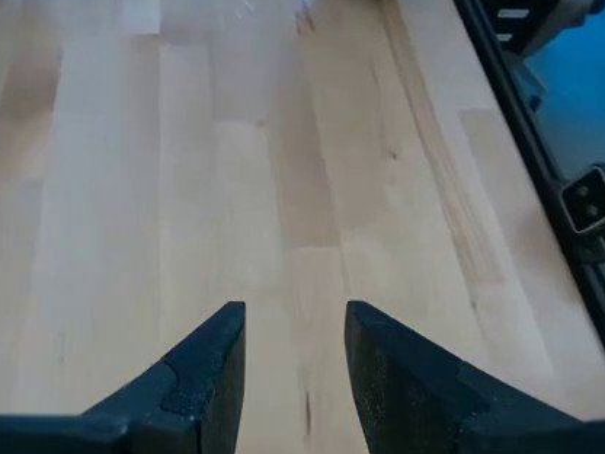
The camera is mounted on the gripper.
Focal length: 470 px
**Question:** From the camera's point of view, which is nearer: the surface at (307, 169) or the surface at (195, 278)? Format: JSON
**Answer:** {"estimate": "surface at (195, 278)"}

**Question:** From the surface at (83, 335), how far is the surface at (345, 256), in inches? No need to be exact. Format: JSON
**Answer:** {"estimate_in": 8}

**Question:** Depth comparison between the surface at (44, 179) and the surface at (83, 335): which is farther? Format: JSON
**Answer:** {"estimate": "surface at (44, 179)"}

